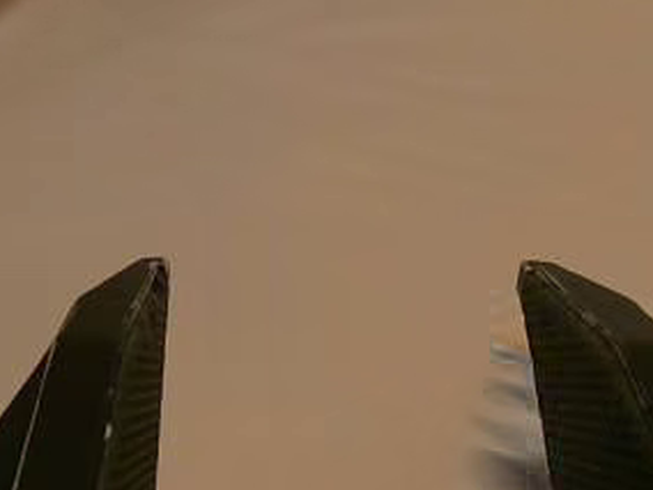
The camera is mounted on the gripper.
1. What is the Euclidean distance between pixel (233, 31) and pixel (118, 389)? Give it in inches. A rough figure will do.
~27 inches
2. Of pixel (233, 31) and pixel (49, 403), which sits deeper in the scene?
Pixel (233, 31)
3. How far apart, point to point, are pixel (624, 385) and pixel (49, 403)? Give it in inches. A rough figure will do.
~2 inches
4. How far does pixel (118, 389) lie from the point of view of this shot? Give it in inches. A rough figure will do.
~3 inches
